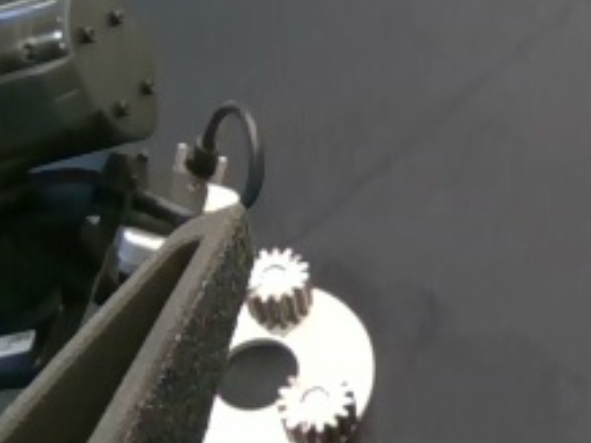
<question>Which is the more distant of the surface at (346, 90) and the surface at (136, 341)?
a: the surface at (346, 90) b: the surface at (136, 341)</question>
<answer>a</answer>
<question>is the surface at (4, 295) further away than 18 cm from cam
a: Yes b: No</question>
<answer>a</answer>
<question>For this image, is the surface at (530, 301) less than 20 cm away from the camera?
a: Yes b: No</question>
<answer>b</answer>
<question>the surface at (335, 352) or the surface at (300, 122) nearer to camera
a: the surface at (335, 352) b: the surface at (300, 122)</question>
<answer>a</answer>
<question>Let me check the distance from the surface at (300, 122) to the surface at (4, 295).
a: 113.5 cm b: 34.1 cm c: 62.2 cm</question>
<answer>b</answer>
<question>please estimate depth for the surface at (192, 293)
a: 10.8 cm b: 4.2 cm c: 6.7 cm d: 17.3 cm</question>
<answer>a</answer>
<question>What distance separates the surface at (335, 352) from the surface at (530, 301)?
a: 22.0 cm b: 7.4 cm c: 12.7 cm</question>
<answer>c</answer>
